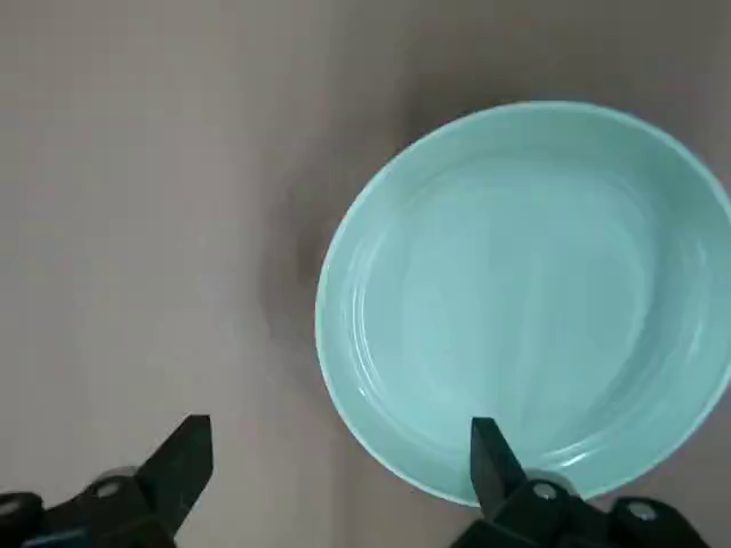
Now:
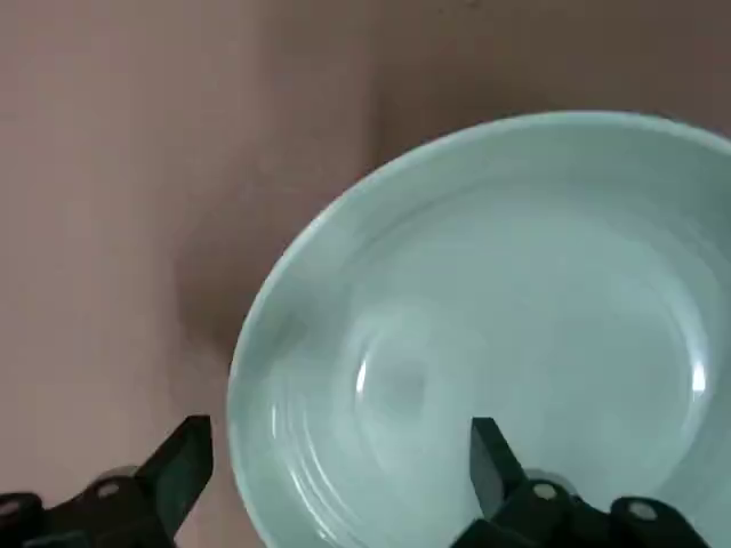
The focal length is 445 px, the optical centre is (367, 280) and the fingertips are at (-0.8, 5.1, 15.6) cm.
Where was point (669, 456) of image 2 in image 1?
[617, 359]
